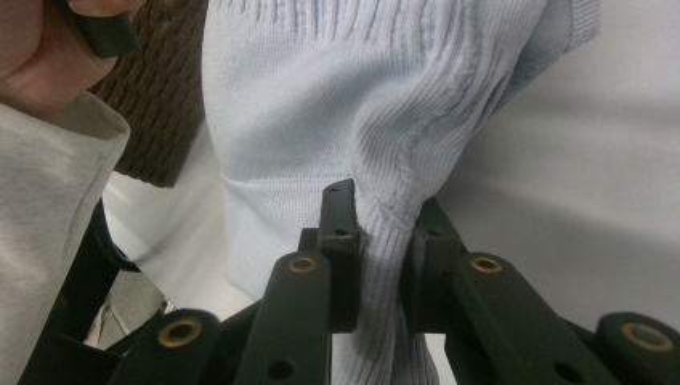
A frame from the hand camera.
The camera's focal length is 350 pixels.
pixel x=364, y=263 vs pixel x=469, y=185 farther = pixel x=469, y=185
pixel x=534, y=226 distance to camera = 15.4cm
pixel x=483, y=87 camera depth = 8.2cm
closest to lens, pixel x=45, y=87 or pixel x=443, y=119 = pixel x=443, y=119
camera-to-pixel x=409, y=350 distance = 8.7cm
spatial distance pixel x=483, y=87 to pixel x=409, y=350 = 6.6cm
